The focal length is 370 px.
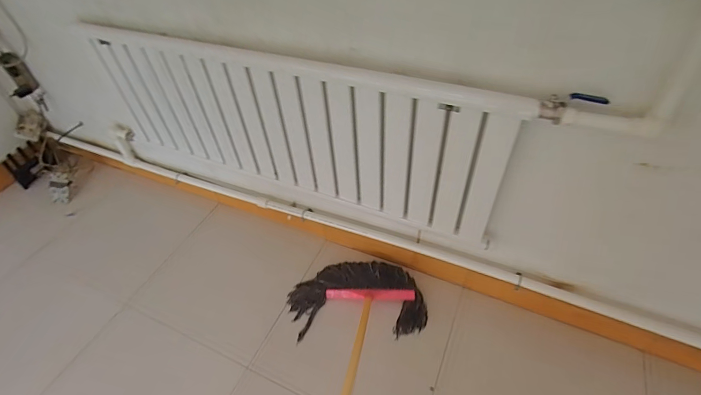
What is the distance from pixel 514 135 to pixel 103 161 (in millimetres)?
2291

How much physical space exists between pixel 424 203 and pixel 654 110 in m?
0.615

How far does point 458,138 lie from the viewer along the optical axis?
37.67 inches

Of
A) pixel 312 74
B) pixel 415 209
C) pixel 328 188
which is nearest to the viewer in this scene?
pixel 312 74

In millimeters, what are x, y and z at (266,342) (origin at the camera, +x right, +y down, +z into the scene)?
(-330, 565, 1438)

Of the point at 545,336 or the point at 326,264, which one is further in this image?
the point at 326,264

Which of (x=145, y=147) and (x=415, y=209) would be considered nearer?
(x=415, y=209)

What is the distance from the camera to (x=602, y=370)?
4.157 ft

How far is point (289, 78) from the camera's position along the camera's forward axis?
42.05 inches

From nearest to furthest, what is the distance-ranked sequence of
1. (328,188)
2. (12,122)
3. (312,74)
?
(312,74), (328,188), (12,122)

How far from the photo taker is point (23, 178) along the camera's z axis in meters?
2.221

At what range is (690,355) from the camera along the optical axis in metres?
1.210

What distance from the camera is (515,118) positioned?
2.767ft

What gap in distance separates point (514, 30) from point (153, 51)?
1146 mm

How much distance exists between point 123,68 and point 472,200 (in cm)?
136.5

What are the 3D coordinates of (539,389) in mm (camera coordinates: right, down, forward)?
(649, 658, 1264)

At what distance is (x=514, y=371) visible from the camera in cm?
130.5

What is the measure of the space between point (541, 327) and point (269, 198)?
123.6 centimetres

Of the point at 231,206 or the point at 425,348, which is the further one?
the point at 231,206

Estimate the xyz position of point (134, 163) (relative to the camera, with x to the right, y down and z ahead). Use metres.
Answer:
(-1.162, -0.183, 1.981)

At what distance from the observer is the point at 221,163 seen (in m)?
1.583

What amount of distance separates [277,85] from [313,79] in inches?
5.25

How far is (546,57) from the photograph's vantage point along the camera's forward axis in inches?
32.71
